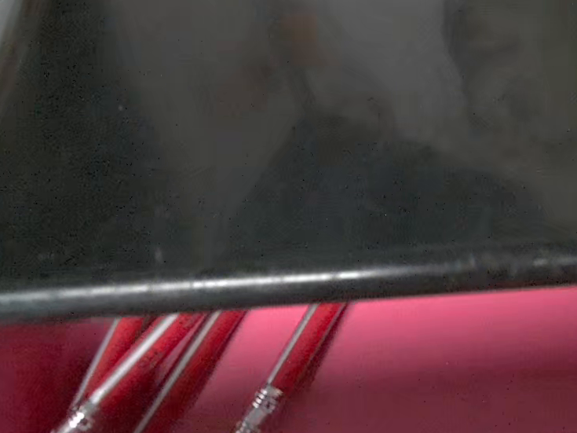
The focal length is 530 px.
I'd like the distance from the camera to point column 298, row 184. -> 9.0 cm
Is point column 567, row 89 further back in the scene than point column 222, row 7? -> No
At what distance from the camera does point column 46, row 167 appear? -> 10.8 cm
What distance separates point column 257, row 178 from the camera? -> 9.3 cm
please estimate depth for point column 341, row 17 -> 10.2 cm
